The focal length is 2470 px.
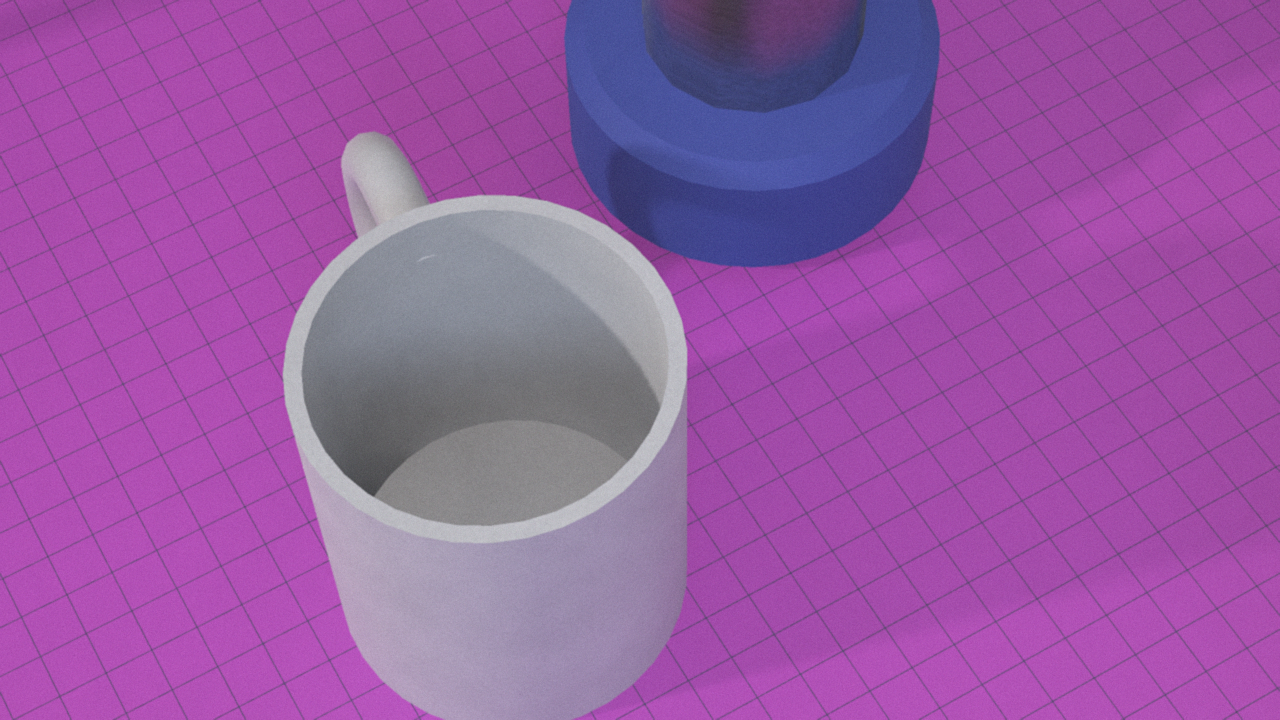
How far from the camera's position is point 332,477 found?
39.2cm

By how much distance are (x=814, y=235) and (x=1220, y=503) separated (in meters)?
0.094

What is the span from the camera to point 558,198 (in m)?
0.511

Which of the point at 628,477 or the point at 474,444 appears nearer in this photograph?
the point at 628,477

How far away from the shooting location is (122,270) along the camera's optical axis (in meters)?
0.504

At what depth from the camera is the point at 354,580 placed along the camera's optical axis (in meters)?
0.421

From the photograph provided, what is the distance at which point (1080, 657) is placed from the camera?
45.7 cm

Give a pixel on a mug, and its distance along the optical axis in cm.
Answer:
(492, 425), 47.9 cm

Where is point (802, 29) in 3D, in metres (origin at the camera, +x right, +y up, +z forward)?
(0.030, 0.061, 0.459)

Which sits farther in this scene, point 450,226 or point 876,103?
point 876,103

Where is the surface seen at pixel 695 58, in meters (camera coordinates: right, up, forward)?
(0.011, 0.057, 0.470)

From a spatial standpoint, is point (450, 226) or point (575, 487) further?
point (575, 487)

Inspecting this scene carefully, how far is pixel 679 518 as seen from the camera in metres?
0.429

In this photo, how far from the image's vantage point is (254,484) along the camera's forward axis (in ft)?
1.569

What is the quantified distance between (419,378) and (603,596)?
0.213 feet

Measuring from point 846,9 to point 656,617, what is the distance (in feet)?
0.392

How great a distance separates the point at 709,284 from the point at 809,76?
0.167 feet

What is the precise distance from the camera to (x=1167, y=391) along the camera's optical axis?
0.485 meters
